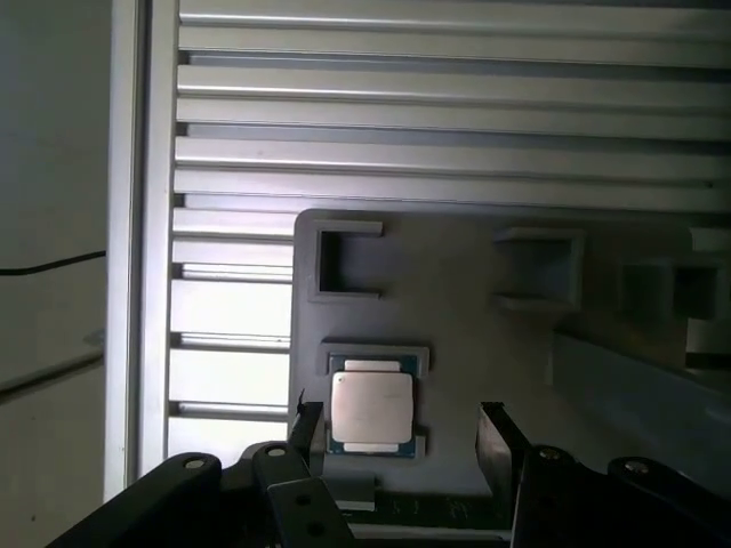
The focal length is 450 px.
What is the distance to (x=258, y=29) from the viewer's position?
9.81 inches

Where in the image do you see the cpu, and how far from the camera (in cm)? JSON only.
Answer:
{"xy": [371, 412], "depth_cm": 23.3}

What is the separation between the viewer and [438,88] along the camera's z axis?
249 millimetres

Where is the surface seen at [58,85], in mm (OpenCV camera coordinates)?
(-736, -465, 1068)

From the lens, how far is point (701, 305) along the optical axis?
0.704ft

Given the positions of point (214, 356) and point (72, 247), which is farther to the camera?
point (72, 247)

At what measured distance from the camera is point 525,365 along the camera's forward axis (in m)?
0.247

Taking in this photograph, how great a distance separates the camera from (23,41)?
1.066 meters

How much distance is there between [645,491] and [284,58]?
25.1 cm

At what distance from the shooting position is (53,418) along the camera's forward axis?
1.103 meters

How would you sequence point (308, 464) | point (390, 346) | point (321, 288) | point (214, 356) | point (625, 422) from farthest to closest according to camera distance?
1. point (214, 356)
2. point (390, 346)
3. point (321, 288)
4. point (625, 422)
5. point (308, 464)

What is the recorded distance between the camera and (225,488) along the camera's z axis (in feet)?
0.339

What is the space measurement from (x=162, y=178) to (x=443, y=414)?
205 millimetres

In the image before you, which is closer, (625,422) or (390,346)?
(625,422)

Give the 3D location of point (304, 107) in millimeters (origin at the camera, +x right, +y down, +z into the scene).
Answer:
(-35, -95, 250)

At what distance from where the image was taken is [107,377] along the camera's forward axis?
0.255 m

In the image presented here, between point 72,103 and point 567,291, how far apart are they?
124.7 cm

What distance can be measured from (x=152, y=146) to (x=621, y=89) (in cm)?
26.3
